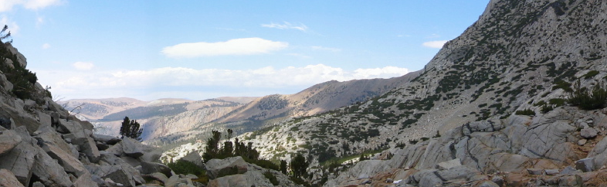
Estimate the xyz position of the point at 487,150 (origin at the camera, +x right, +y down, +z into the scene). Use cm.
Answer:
(881, 269, 2508)

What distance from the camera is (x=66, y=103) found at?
28082mm

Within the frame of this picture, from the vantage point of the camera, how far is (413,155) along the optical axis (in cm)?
3122

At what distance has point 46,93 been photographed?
24.6m

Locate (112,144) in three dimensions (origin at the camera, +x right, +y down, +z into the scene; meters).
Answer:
(-7.94, 2.12, 22.36)

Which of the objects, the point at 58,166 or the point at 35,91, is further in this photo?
the point at 35,91

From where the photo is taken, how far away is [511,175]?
18942mm

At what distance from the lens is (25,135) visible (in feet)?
47.7

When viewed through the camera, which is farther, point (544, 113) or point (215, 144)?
point (215, 144)

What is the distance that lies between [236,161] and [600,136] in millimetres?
15184

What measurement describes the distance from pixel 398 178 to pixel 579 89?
35.3ft

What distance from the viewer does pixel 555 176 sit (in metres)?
17.6

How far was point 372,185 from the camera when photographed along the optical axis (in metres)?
26.7

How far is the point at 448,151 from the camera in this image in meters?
27.1

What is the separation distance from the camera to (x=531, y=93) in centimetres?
6775

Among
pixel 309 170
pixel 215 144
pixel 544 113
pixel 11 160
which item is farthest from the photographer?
pixel 309 170

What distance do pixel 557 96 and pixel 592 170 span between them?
14.4 metres

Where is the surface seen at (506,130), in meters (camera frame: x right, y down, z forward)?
(10.00, 1.82, 25.71)

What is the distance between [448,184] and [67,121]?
1460cm

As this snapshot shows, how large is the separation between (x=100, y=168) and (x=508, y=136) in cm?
1818

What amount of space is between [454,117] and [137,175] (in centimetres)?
6568

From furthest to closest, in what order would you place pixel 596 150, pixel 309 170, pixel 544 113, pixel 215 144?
1. pixel 309 170
2. pixel 215 144
3. pixel 544 113
4. pixel 596 150
